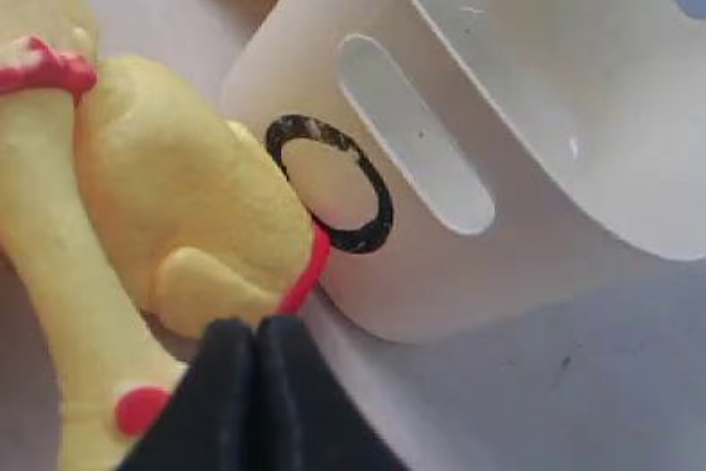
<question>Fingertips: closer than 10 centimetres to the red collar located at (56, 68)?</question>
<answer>no</answer>
